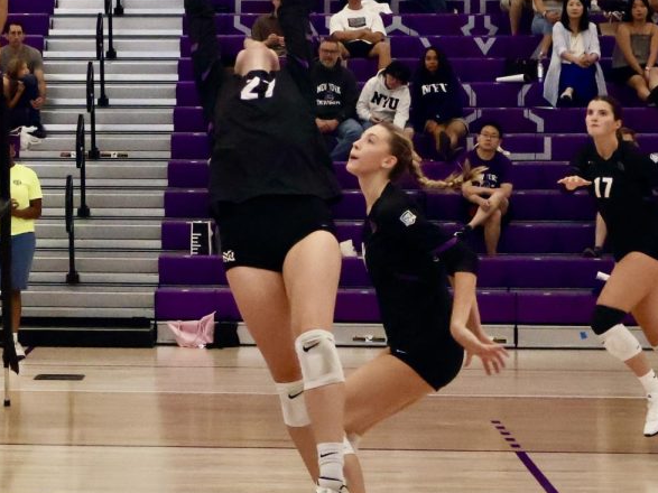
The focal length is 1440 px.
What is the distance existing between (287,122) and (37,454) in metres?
2.88

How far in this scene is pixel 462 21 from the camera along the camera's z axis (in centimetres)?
1523

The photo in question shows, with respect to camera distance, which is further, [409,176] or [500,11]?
[500,11]

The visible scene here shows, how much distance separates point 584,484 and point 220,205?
249 cm

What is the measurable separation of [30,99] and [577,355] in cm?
560

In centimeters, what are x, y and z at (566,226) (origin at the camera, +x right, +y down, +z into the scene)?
(204, -17, 1261)

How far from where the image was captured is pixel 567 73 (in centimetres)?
1371

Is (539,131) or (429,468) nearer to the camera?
(429,468)

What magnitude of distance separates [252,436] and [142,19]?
30.3ft

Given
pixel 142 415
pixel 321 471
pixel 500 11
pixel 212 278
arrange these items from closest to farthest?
pixel 321 471 < pixel 142 415 < pixel 212 278 < pixel 500 11

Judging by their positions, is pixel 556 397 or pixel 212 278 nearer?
pixel 556 397

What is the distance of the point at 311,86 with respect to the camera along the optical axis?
4.83 m

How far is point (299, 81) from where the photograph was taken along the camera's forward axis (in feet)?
15.6

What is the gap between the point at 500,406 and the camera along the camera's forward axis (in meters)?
8.57

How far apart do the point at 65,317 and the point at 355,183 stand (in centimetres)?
284

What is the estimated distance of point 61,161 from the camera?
45.1ft

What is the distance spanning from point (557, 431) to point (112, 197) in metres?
6.45

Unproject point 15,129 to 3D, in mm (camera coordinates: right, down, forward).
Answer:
(-2956, -1099, 13415)

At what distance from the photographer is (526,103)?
554 inches

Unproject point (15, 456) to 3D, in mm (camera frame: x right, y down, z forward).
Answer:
(-1470, 984, 6760)

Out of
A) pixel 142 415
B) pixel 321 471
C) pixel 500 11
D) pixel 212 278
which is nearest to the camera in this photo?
pixel 321 471

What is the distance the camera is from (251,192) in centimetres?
455

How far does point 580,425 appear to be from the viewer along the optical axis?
798 centimetres
